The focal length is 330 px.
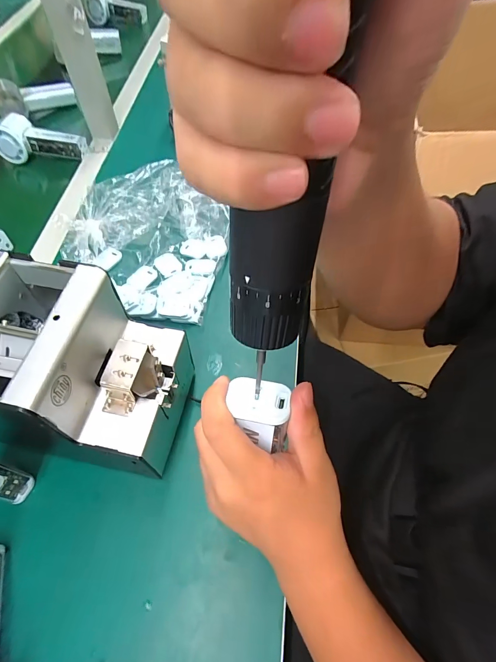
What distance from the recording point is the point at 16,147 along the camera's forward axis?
592 millimetres

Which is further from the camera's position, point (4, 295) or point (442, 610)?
point (4, 295)

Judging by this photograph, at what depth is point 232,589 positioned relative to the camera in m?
0.246

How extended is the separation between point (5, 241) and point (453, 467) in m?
0.582

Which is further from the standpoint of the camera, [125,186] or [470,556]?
[125,186]

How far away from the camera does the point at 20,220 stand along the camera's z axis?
31.25 inches

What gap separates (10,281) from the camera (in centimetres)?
27.3

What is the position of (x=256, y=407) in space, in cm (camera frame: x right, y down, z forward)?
(0.4, 4.7, 18.9)

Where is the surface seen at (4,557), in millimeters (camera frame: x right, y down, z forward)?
(-222, 205, 252)

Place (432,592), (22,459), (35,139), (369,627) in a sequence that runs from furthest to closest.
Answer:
(35,139)
(22,459)
(432,592)
(369,627)

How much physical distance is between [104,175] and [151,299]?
1.291 ft

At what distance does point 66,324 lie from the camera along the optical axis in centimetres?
23.3

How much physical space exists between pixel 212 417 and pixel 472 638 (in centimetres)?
19.4

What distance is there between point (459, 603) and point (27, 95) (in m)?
0.936

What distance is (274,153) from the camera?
10.0 cm

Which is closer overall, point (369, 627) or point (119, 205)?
point (369, 627)

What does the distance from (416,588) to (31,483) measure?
352mm

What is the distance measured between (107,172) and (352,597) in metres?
0.751

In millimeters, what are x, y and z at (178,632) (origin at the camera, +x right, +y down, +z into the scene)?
(-56, 243, 222)

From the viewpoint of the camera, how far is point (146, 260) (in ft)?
1.544

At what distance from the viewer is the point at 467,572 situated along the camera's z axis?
18.7 cm

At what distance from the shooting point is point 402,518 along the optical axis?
10.32 inches

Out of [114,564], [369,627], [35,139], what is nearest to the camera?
[369,627]
